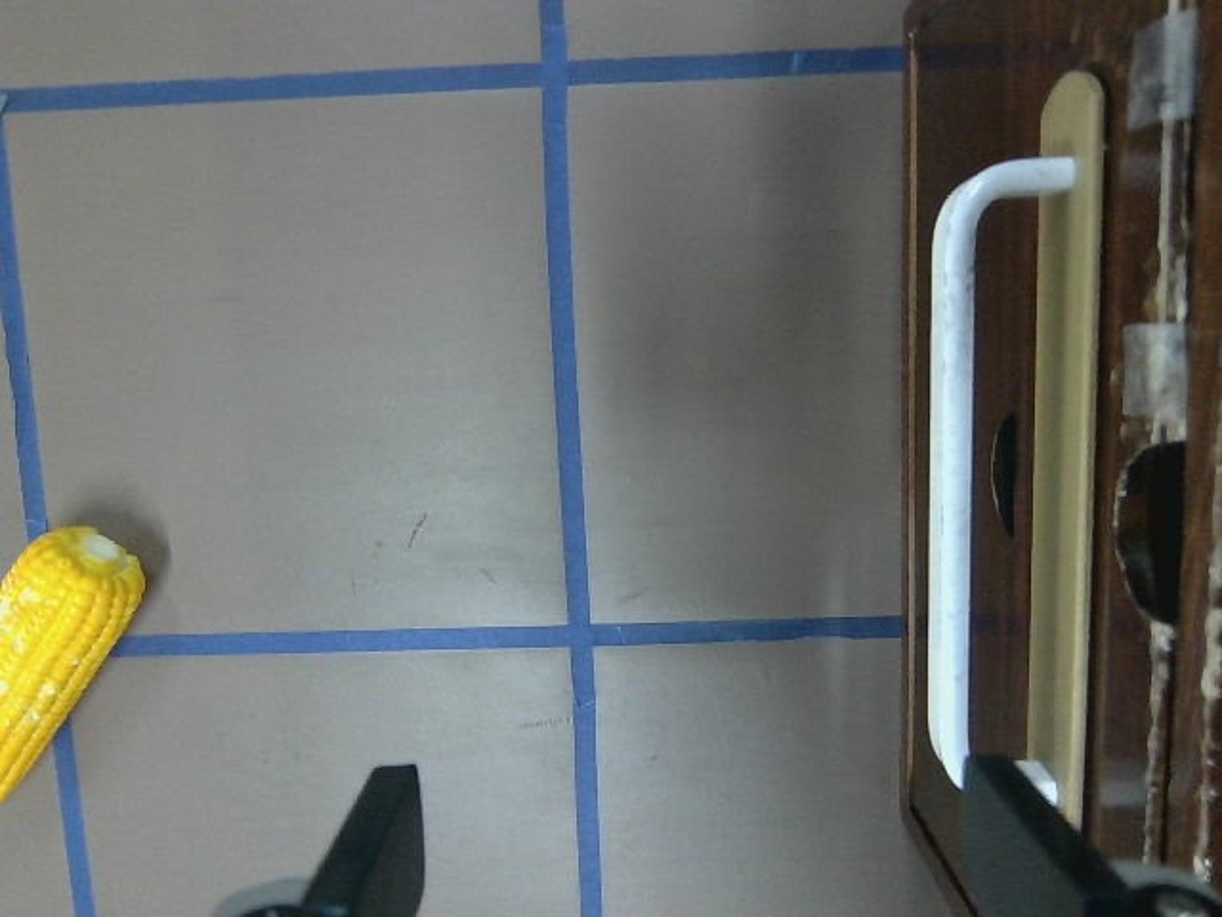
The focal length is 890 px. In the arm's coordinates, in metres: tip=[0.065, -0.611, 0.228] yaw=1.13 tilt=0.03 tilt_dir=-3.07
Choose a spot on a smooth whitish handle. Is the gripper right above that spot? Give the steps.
Smooth whitish handle: pixel (1020, 176)
Going straight down, the gripper lands at: (656, 548)
Error right in the picture ≈ 0.085 m
Error up in the picture ≈ 0.119 m
Picture right, in the arm's axes = (cos(yaw), sin(yaw)) = (cos(1.13), sin(1.13)) = (0.427, 0.904)
Picture up, in the arm's axes = (-sin(yaw), cos(yaw)) = (-0.904, 0.427)
Move = error right × picture right + error up × picture up = 0.085 × (0.427, 0.904) + 0.119 × (-0.904, 0.427) = (-0.071, 0.128) m
Goal = tip + move = (0.065, -0.611) + (-0.071, 0.128) = (-0.006, -0.483) m
Length of the move = √((-0.071)² + 0.128²) = 0.146 m
Lined up (within 0.02 m)? 0.146 ≥ 0.02, so no
